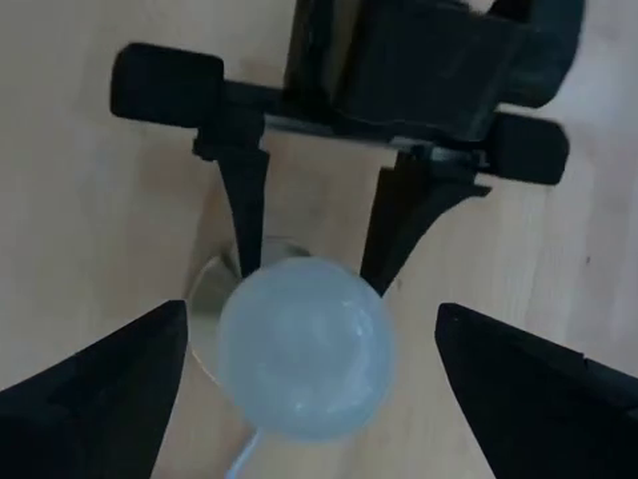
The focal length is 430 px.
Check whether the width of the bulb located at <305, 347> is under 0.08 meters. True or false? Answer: True.
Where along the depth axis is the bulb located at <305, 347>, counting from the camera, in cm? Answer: 13.1 centimeters.
